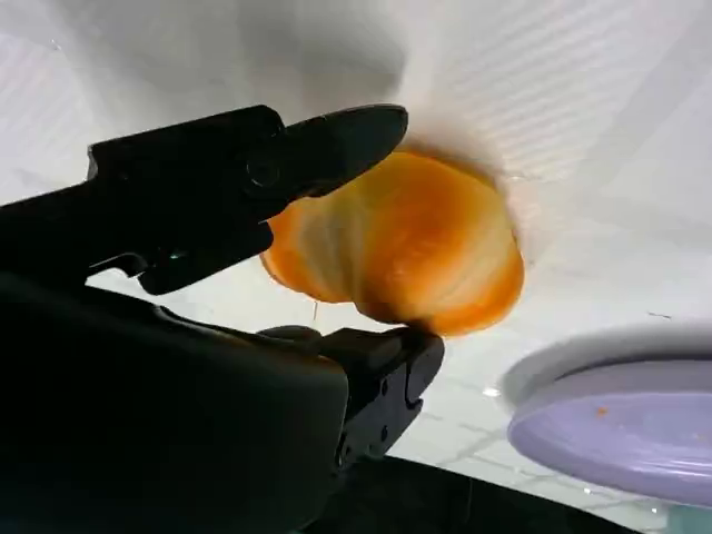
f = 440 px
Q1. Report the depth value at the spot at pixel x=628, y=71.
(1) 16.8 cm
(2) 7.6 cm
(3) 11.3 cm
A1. (3)

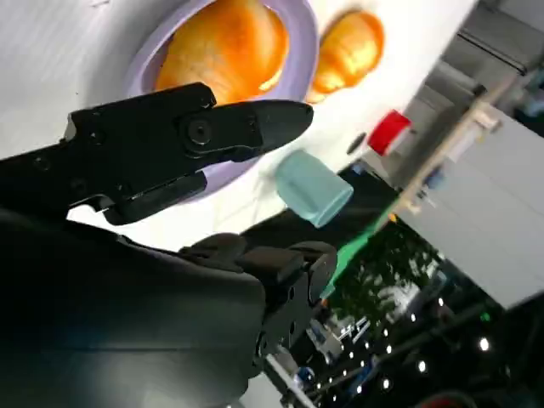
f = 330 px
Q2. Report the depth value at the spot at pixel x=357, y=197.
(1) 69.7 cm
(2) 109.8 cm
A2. (2)

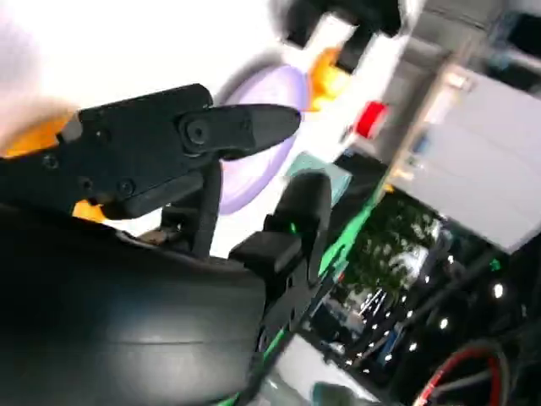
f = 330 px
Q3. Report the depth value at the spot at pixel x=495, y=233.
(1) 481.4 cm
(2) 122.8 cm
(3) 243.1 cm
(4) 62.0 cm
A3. (3)

